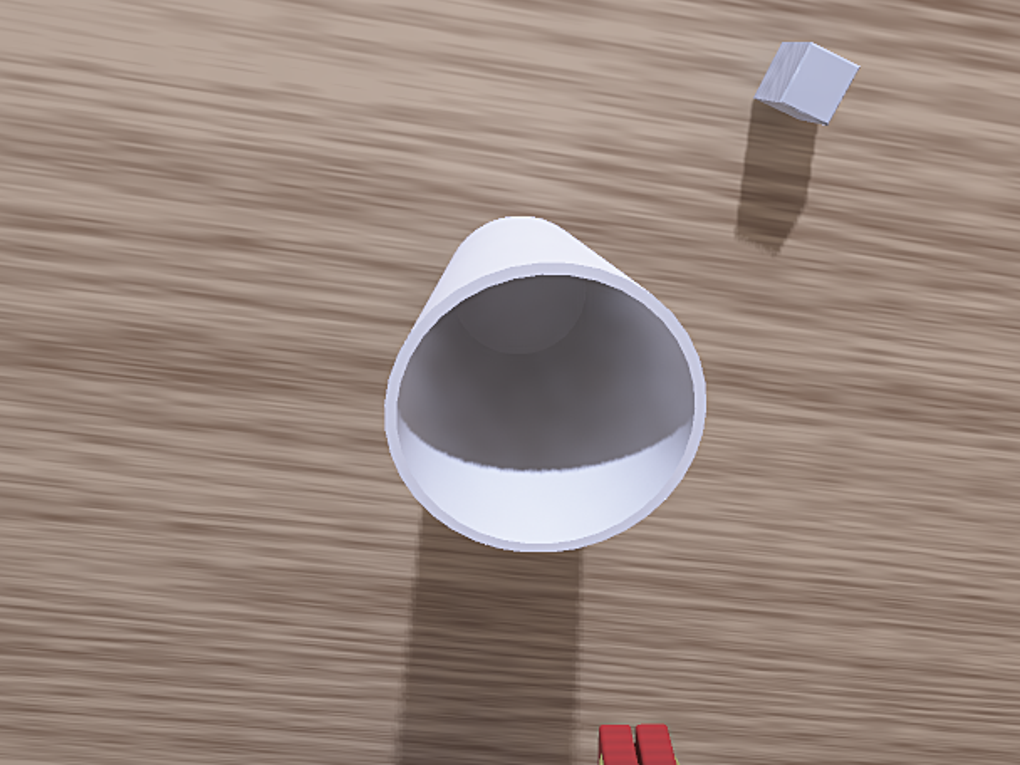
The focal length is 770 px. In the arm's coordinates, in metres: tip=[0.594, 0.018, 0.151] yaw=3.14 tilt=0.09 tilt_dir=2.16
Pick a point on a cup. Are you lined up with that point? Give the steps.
Cup: pixel (542, 395)
Where the gripper would land: (529, 307)
Offset right in the image ~ 0.002 m
Offset up in the image ~ -0.023 m
Image right, in the arm's axes = (cos(yaw), sin(yaw)) = (cos(3.14), sin(3.14)) = (-1.000, 0.002)
Image up, in the arm's axes = (-sin(yaw), cos(yaw)) = (-0.002, -1.000)
Move = offset right * image right + offset up * image up = 0.002 * (-1.000, 0.002) + (-0.023) * (-0.002, -1.000) = (-0.002, 0.023) m
New position = tip + move = (0.594, 0.018) + (-0.002, 0.023) = (0.592, 0.041) m
Length of the move = sqrt((-0.002)**2 + 0.023**2) = 0.023 m
Lined up (within 0.02 m)? 0.023 >= 0.02, so no
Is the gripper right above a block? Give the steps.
Block: pixel (806, 81)
Where the gripper would land: (529, 307)
Offset right in the image ~ 0.091 m
Offset up in the image ~ 0.083 m
Image right, in the arm's axes = (cos(yaw), sin(yaw)) = (cos(3.14), sin(3.14)) = (-1.000, 0.002)
Image up, in the arm's axes = (-sin(yaw), cos(yaw)) = (-0.002, -1.000)
Move = offset right * image right + offset up * image up = 0.091 * (-1.000, 0.002) + 0.083 * (-0.002, -1.000) = (-0.091, -0.083) m
New position = tip + move = (0.594, 0.018) + (-0.091, -0.083) = (0.503, -0.065) m
Length of the move = sqrt((-0.091)**2 + (-0.083)**2) = 0.123 m
Lined up (within 0.02 m)? 0.123 >= 0.02, so no
